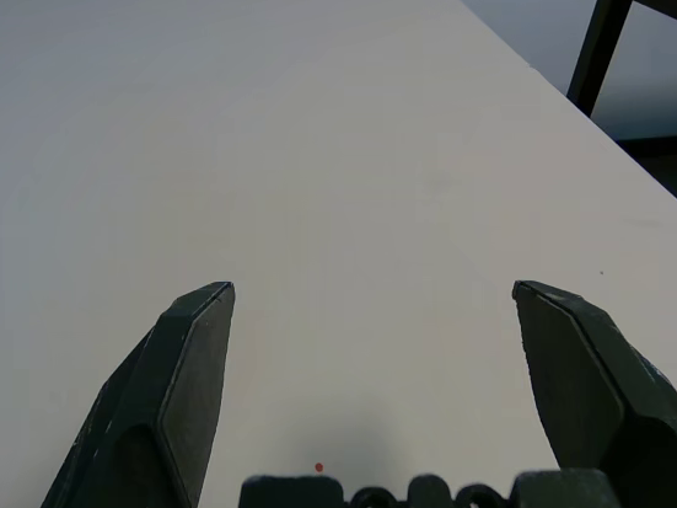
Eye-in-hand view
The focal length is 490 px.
Straight-line distance, the surface at column 37, row 290 to the surface at column 627, row 246: 0.313 metres.
The distance between the camera and the surface at column 37, row 290 comes out to 0.244 metres.
Going straight from the surface at column 219, row 272 to the surface at column 168, row 454 covers 0.179 metres.
From where the picture was taken, the surface at column 168, row 454 is about 0.078 metres away.
The depth of the surface at column 344, row 459 is 0.175 metres.
In camera coordinates, the surface at column 569, row 263 has a depth of 0.254 metres.
